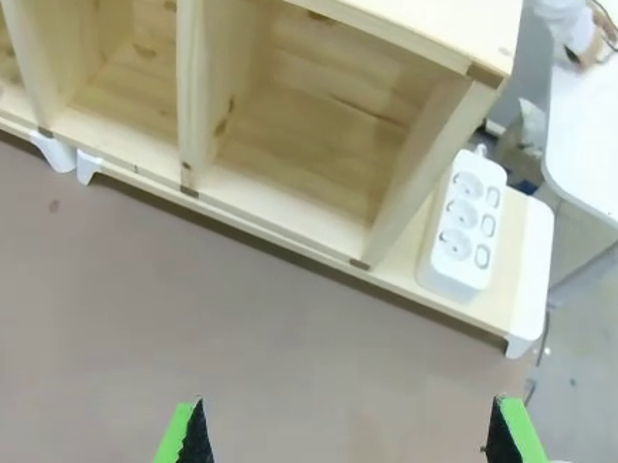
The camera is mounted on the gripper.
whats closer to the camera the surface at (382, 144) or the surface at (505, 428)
the surface at (505, 428)

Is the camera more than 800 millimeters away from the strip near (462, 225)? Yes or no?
no

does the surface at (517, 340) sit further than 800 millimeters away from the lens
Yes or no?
no

